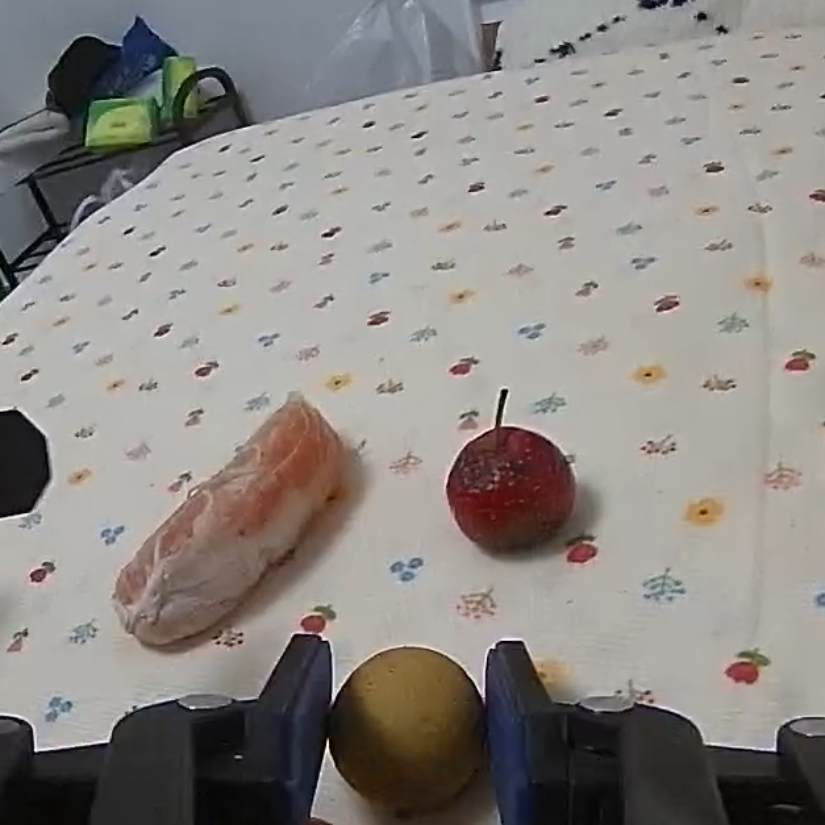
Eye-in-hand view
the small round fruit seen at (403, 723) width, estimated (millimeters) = 24
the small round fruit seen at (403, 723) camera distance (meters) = 0.134
